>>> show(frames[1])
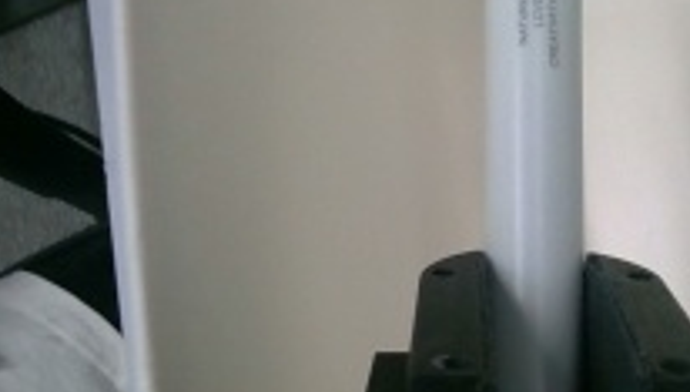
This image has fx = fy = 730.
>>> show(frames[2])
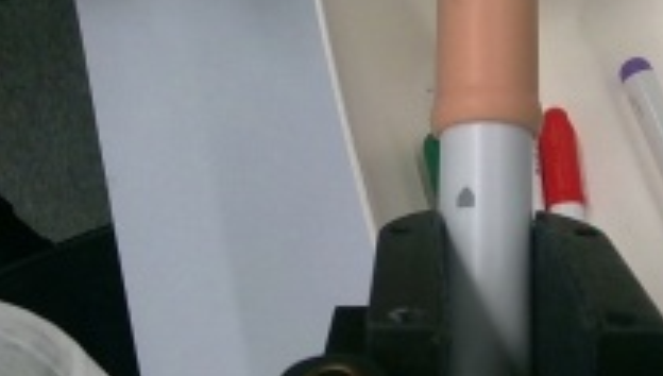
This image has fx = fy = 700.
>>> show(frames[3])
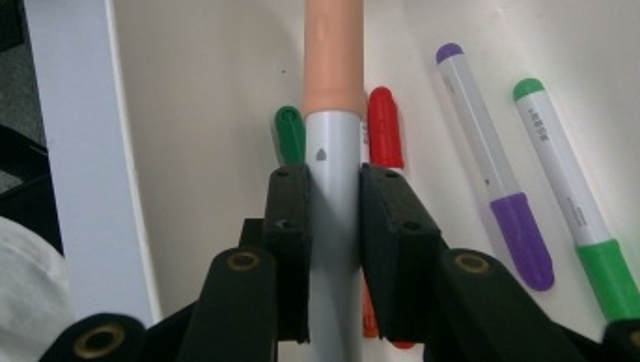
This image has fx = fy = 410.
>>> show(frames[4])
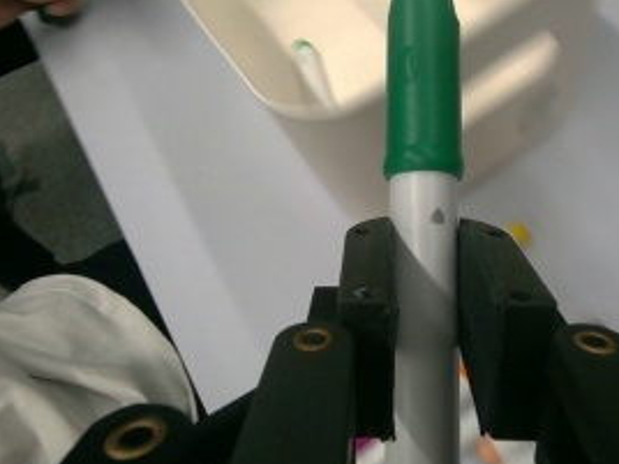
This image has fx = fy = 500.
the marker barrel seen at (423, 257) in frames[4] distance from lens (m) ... 0.093
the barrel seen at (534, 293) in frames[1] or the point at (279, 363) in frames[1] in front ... barrel seen at (534, 293) in frames[1]
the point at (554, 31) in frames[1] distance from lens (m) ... 0.109
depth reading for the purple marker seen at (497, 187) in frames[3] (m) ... 0.208
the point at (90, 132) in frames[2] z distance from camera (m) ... 1.210
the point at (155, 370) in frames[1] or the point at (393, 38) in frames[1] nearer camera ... point at (155, 370) in frames[1]
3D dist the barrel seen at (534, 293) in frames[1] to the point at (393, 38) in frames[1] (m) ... 0.119
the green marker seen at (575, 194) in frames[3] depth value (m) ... 0.206
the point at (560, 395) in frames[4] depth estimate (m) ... 0.061
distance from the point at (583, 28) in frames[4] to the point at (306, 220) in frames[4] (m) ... 0.201
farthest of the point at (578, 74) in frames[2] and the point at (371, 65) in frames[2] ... point at (578, 74) in frames[2]
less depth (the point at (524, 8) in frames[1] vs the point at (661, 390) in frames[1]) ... point at (661, 390) in frames[1]
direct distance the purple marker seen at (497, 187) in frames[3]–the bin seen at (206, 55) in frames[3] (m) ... 0.153
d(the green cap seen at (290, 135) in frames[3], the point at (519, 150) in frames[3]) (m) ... 0.122
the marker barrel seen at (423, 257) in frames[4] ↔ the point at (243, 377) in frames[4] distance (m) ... 0.247
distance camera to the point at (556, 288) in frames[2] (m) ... 0.083
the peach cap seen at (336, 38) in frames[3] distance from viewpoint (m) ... 0.097
